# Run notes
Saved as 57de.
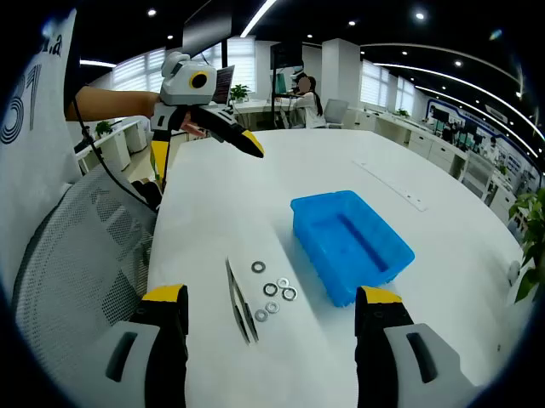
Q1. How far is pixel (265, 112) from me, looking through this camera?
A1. Approximately 224.3 cm.

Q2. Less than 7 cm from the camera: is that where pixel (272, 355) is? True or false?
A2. False

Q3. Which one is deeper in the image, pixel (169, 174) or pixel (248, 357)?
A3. It's pixel (169, 174).

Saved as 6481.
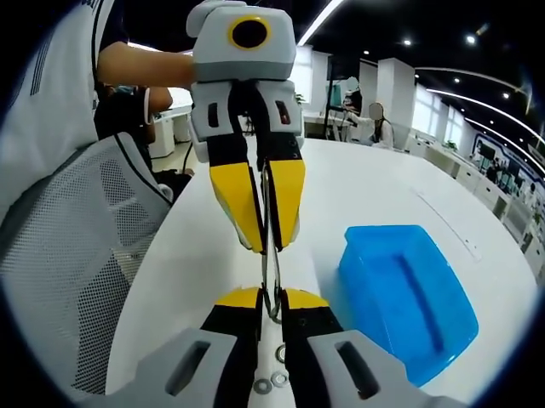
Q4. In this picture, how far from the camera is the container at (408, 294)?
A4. Around 15.2 cm.

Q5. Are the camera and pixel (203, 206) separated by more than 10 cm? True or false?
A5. True

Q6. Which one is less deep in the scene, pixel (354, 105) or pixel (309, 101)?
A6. Should be pixel (354, 105).

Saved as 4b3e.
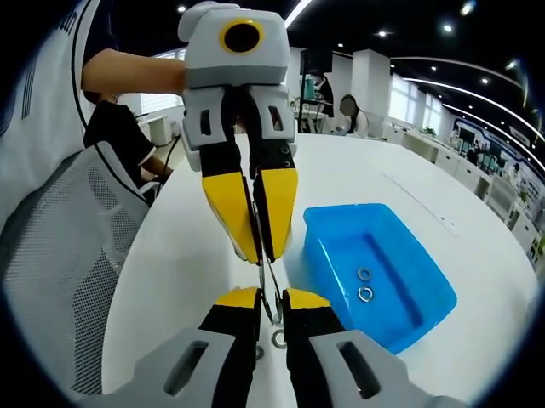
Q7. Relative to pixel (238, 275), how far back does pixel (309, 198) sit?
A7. It's 13.6 cm deeper.

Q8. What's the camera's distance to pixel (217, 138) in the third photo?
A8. It's about 9.6 cm away.

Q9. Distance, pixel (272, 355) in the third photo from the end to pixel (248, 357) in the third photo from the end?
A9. roughly 2.4 cm

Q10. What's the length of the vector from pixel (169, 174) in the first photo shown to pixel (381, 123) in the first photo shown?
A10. Estimated: 321.6 cm.

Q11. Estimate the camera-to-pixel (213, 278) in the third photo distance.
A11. Roughly 17.8 cm.

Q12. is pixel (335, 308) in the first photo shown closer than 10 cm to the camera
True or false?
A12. False

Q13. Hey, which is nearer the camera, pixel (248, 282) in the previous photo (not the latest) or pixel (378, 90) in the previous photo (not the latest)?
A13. Pixel (248, 282) in the previous photo (not the latest) is closer.

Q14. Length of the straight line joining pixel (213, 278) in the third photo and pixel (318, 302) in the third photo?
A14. Just about 13.1 cm.

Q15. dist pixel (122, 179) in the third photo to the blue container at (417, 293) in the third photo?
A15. It's about 45.3 cm.

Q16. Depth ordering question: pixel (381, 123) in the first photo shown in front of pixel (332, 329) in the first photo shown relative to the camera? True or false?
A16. False

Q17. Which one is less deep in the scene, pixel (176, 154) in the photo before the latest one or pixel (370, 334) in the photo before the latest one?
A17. Closer: pixel (370, 334) in the photo before the latest one

